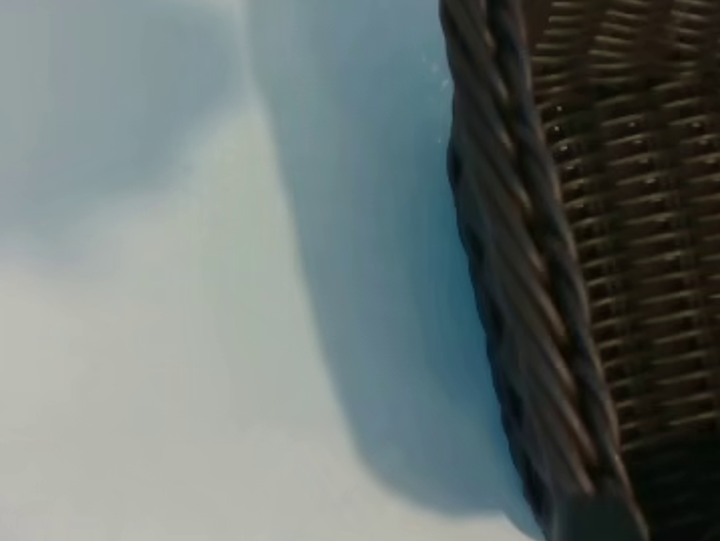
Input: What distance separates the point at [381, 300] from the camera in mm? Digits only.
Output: 326
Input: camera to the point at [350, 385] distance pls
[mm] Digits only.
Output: 322
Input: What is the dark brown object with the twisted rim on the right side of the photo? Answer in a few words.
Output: A basket
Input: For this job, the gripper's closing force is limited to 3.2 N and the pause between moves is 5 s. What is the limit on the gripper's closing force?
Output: The gripper's closing force is limited to 3.2 N.
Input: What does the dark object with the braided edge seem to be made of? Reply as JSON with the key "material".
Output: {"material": "wicker or woven plastic"}
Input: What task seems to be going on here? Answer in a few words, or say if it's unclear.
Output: Unclear from this view
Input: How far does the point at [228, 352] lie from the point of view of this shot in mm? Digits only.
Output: 314
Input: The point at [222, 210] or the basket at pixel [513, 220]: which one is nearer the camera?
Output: basket at pixel [513, 220]
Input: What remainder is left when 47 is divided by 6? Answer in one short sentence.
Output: Dividing 47 by 6 leaves a remainder of 5.
